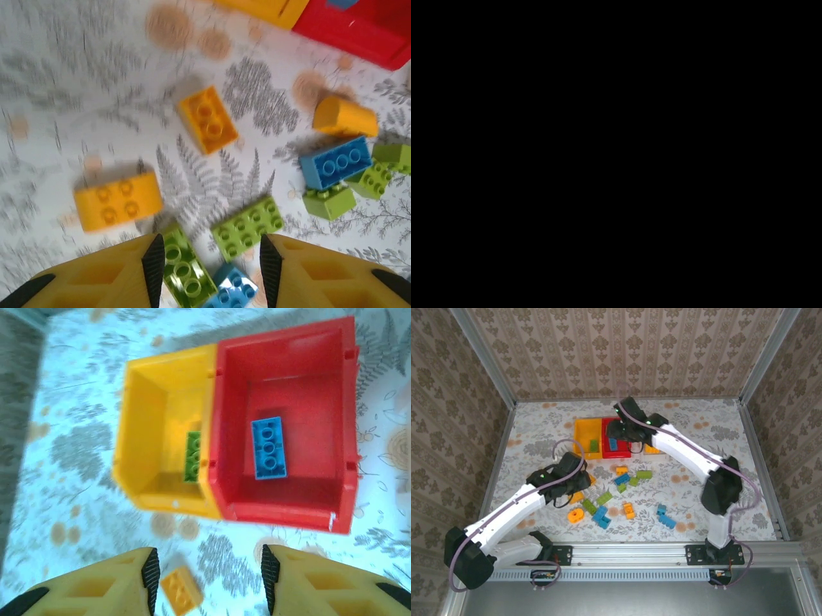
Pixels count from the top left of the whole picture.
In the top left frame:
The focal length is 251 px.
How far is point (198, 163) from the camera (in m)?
0.218
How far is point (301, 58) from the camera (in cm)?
24.5
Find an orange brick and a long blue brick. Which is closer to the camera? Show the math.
Orange brick: at (207, 128), depth ≈ 19.7 cm
Long blue brick: at (335, 162), depth ≈ 23.0 cm
Comparison: 19.7 < 23.0
Closer to the camera: orange brick
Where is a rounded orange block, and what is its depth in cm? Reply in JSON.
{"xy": [118, 201], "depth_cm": 18.2}
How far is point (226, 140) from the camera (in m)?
0.202
